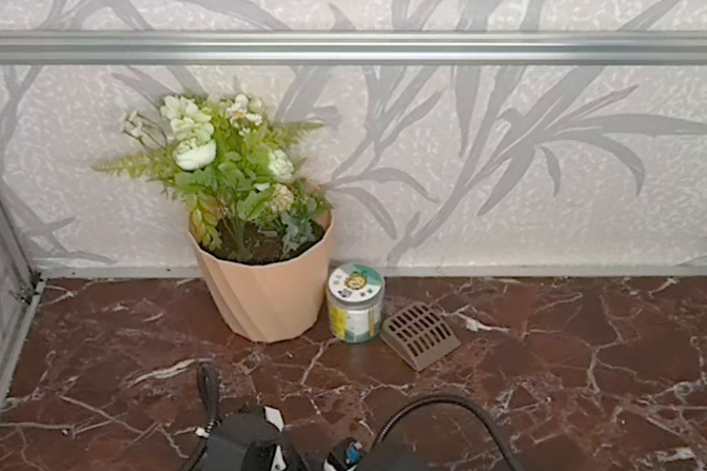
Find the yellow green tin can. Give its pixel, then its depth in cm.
(355, 292), 108.9 cm
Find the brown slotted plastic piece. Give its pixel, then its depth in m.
(419, 335), 1.124 m
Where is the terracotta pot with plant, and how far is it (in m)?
(260, 233), 1.059 m
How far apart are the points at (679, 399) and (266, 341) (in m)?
0.591
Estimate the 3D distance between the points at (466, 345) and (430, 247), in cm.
18.8
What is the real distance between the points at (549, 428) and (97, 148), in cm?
74.1
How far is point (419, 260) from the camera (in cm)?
126.4
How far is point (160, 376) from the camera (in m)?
1.106
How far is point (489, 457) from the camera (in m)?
1.023
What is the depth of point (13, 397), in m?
1.087
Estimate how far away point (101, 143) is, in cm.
108.9
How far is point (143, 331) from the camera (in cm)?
116.3
